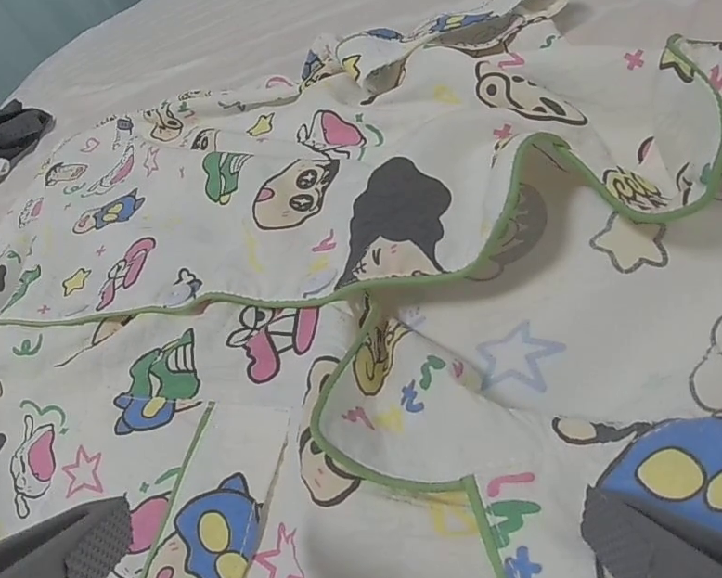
proximity winner the spot at [376, 546] vs the spot at [370, 235]:
spot at [376, 546]
proximity winner the spot at [473, 232] vs the spot at [442, 497]:
spot at [442, 497]
proximity winner the spot at [180, 165] vs the spot at [327, 530]:
spot at [327, 530]
d(the spot at [327, 530], the spot at [376, 546]) (inches):
0.6
the spot at [180, 165] to the spot at [473, 232] dist (inches):
8.5
